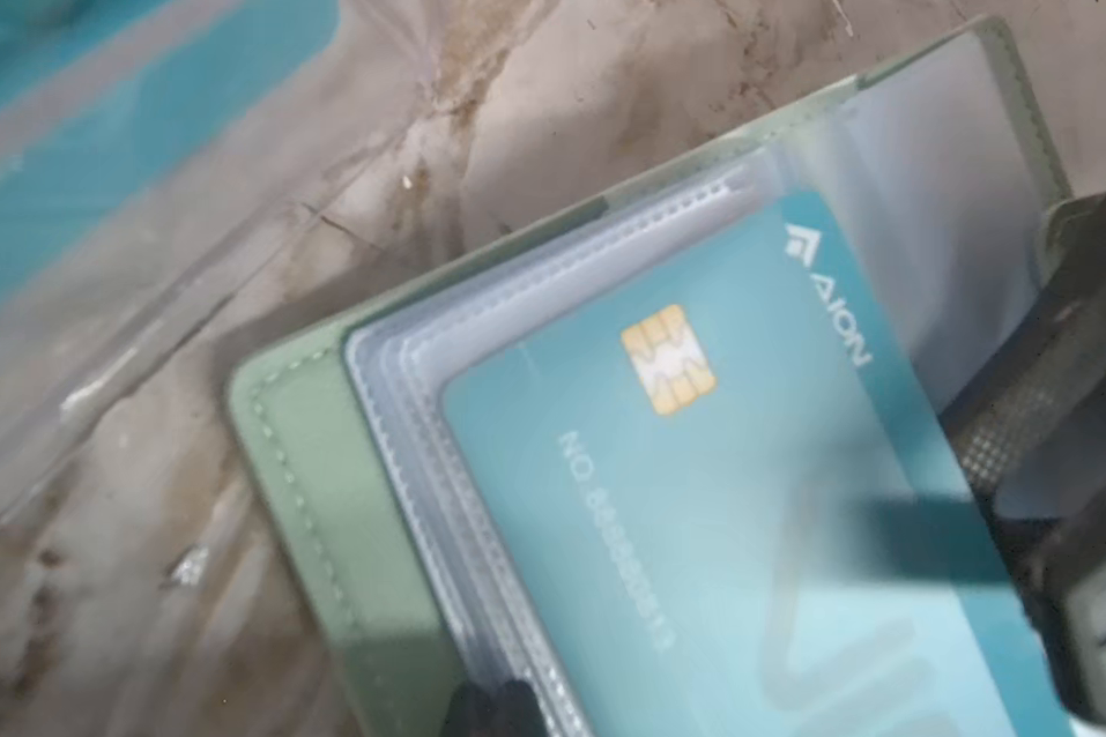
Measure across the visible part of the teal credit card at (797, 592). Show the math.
Physical span ≈ 5.5 cm
Endpoints: (576, 699), (974, 508)
Span in the image = sqrt((974 - 576)^2 + (699 - 508)^2) = 441 px
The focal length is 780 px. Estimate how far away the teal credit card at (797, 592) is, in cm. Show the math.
Depth = focal length * physical span / span in the image = 780 * 5.5 / 441 = 9.7 cm
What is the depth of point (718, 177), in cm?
10.7
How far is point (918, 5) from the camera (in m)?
0.220
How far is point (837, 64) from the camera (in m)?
0.190
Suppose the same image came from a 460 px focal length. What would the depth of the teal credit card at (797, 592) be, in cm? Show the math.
Depth = focal length * physical span / span in the image = 460 * 5.5 / 441 = 5.7 cm
